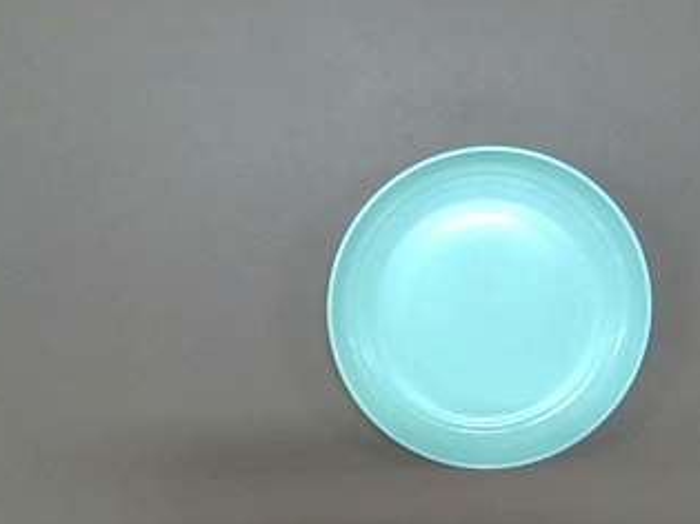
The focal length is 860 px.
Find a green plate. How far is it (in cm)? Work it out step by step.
Position in the image: (490, 283)
Edge pixels: (327, 307), (650, 307)
Size in pixels = 650 - 327 = 323 px
True size ≈ 19.6 cm
Distance = focal length × true size / size in pixels = 860 × 19.6 / 323 = 52.2 cm
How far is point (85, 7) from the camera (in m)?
0.527
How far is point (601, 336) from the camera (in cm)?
53.7
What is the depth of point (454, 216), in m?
0.531
